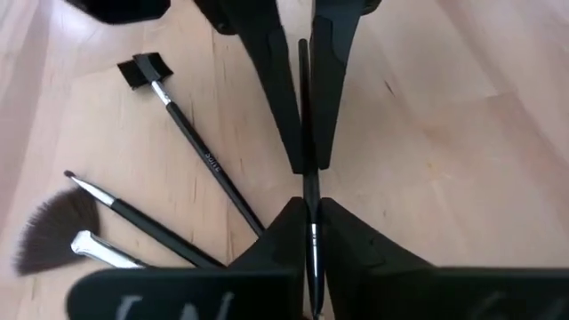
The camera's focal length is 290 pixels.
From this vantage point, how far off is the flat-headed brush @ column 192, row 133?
14.1 centimetres
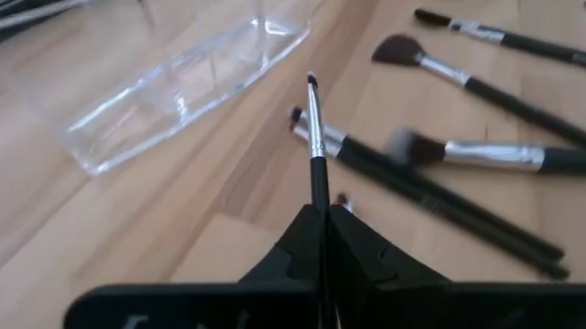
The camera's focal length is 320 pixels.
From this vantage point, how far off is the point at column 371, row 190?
15.5 centimetres
